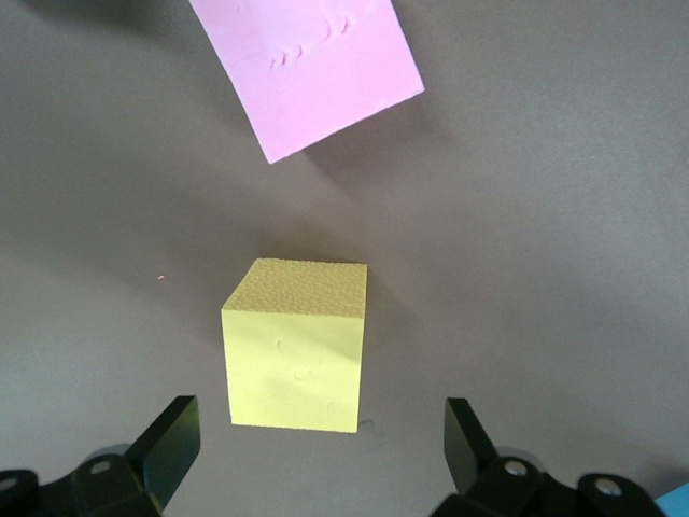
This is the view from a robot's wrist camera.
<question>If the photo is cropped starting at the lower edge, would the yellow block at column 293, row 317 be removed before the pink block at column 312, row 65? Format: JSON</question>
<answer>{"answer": "yes"}</answer>
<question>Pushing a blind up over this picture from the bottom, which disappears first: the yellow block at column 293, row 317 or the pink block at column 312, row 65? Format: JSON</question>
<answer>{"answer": "the yellow block"}</answer>
